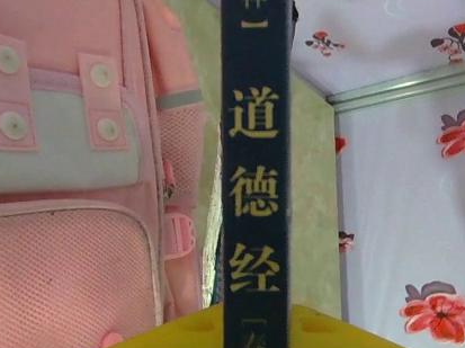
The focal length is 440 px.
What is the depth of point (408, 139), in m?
0.735
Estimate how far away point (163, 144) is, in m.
0.338
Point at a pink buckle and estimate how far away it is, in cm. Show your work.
Location: (0, 54)
Edges: (0, 34), (12, 150)
Apparent size = √((12 - 0)² + (150 - 34)²) = 117 px
True size ≈ 5.9 cm
Depth = focal length × true size / apparent size = 440 × 5.9 / 117 = 22.2 cm
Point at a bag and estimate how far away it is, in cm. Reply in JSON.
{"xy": [47, 114], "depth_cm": 23.3}
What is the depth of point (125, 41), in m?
0.298
